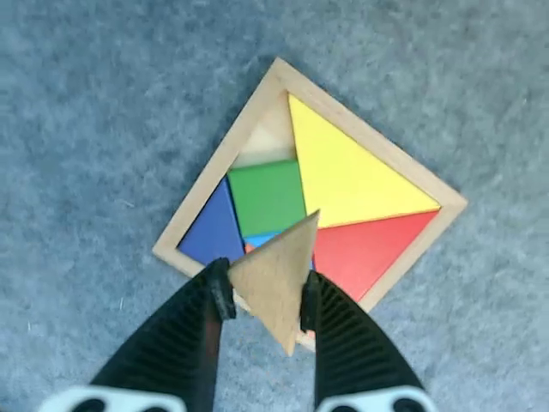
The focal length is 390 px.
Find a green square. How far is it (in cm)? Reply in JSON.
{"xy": [268, 193], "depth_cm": 19.6}
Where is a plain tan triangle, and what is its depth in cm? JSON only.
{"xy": [269, 276], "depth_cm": 11.8}
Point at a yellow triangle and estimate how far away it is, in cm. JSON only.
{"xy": [353, 188], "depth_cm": 19.5}
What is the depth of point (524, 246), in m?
0.215
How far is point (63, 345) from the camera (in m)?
0.238
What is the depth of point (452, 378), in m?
0.245
